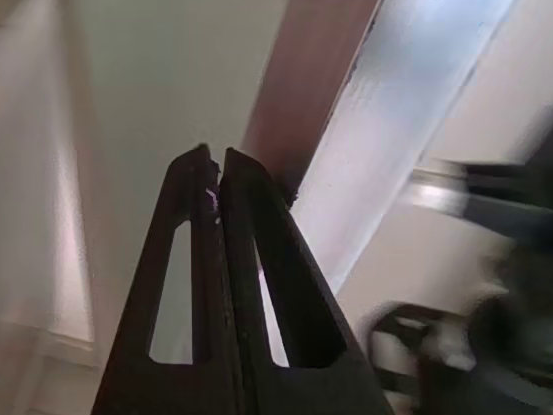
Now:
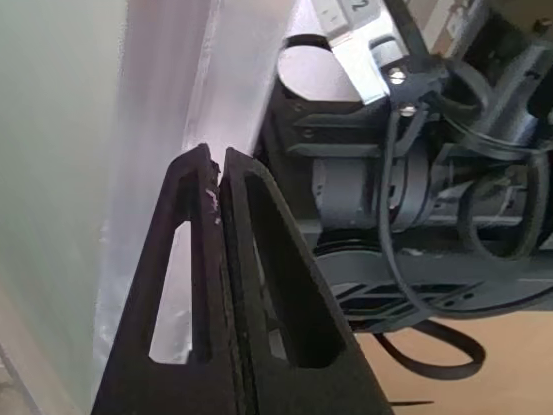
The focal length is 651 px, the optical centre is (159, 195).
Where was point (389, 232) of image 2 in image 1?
out of view
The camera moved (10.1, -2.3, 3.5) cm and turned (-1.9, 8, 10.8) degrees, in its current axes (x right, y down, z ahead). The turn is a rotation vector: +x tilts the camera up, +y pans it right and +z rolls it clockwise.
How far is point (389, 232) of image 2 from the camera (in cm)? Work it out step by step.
Same point in image 1: out of view, so can't triangulate
Estimated depth ≈ 29.8 cm
